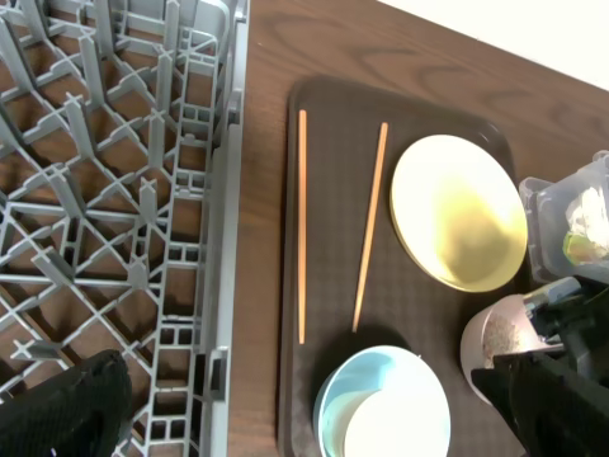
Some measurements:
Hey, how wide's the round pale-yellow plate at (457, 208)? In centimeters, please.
I'd put it at 18.3 cm.

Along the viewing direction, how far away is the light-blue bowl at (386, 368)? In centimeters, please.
Its depth is about 36.4 cm.

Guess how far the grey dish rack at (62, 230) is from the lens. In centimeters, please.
The depth is 31.6 cm.

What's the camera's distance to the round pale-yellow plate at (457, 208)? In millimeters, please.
Its depth is about 478 mm.

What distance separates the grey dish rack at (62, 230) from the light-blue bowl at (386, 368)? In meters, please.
Roughly 0.289 m.

